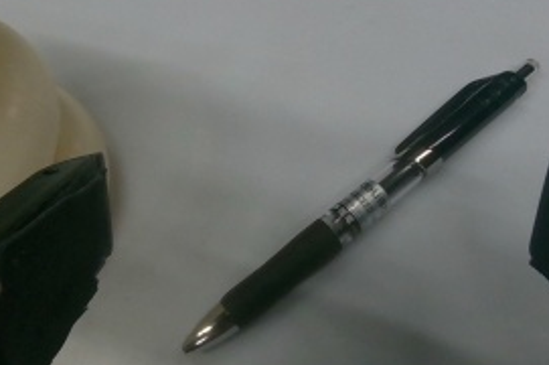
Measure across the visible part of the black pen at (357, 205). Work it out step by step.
True size ≈ 1.1 cm
Edge pixels: (349, 196), (372, 222)
Apparent size = √((372 - 349)² + (222 - 196)²) = 35 px
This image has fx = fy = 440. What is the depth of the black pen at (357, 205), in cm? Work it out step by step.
Depth = focal length · true size / apparent size = 440 · 1.1 / 35 = 13.8 cm
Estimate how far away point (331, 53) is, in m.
0.180
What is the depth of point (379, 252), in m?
0.137
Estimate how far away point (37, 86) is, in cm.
11.9
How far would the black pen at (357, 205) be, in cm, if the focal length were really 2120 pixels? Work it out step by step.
Depth = focal length · true size / apparent size = 2120 · 1.1 / 35 = 66.6 cm
